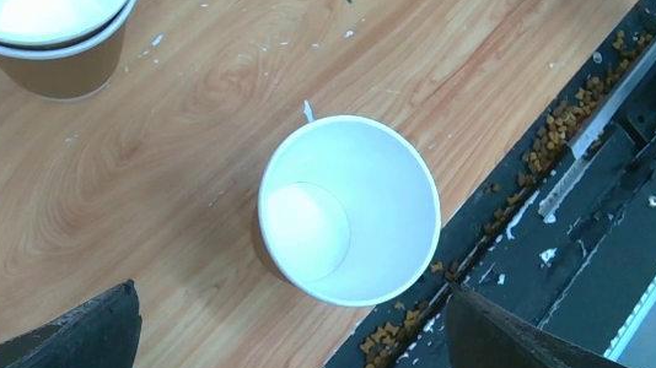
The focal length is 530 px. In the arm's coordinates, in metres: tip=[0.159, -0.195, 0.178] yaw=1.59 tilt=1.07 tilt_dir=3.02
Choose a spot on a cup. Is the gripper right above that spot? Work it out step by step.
Cup: pixel (347, 188)
Going straight down, the gripper lands at: (220, 308)
Error right in the picture: about 0.069 m
Error up in the picture: about 0.072 m
Picture right, in the arm's axes = (cos(yaw), sin(yaw)) = (cos(1.59), sin(1.59)) = (-0.019, 1.000)
Picture up, in the arm's axes = (-sin(yaw), cos(yaw)) = (-1.000, -0.019)
Move = error right * picture right + error up * picture up = 0.069 * (-0.019, 1.000) + 0.072 * (-1.000, -0.019) = (-0.073, 0.068) m
Goal = tip + move = (0.159, -0.195) + (-0.073, 0.068) = (0.086, -0.127) m
Length of the move = sqrt((-0.073)^2 + 0.068^2) = 0.100 m
Lined up (within 0.02 m)? 0.100 >= 0.02, so no
